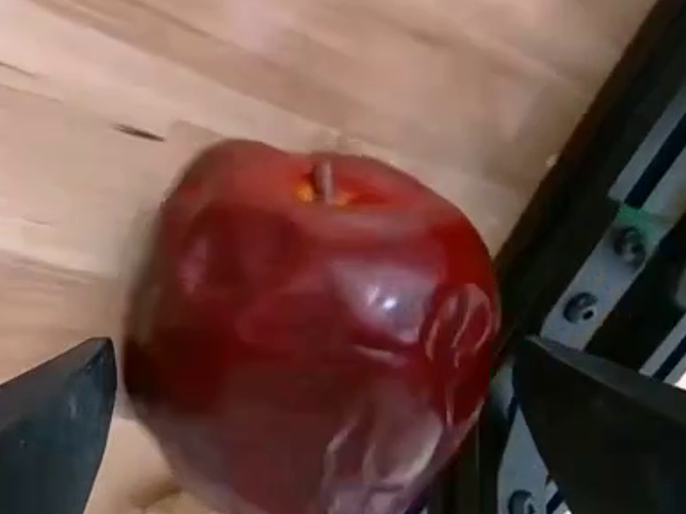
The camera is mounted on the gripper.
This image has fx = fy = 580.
| TCP aim correction toward the red apple | Left 0.2 in and up 0.5 in |
| Wrist-cam up/down from the gripper axis toward the black frame rail | Up |
| range to the black frame rail | 5.7 in |
| hand lateral shift for the black frame rail | Right 3.0 in |
